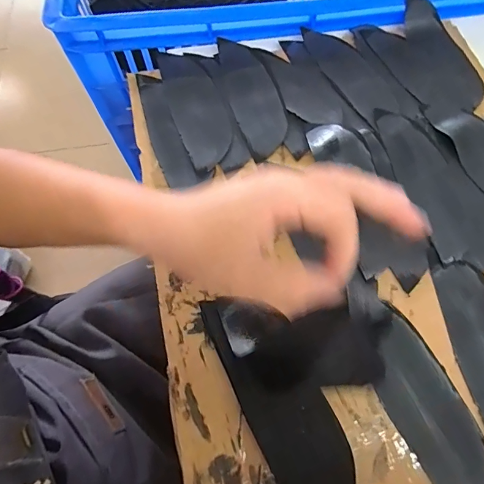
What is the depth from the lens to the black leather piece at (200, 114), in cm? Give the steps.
Opposite edges: (165, 55), (211, 172)
Physical size parallel to the image plane: about 12.0 cm
Size in the image = sqrt((211 - 165)^2 + (172 - 55)^2) = 126 px
Focal length: about 390 px
Distance from the camera = focal length * physical size / size in the image = 390 * 12.0 / 126 = 37.1 cm
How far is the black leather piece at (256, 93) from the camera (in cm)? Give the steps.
Opposite edges: (224, 40), (273, 153)
Physical size parallel to the image plane: about 11.9 cm
Size in the image = sqrt((273 - 224)^2 + (153 - 40)^2) = 123 px
Distance from the camera = focal length * physical size / size in the image = 390 * 11.9 / 123 = 37.7 cm
